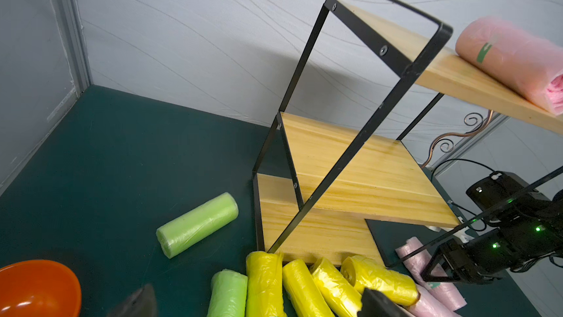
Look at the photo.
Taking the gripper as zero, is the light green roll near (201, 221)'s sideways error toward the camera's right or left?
left
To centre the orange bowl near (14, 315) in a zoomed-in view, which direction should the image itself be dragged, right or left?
right
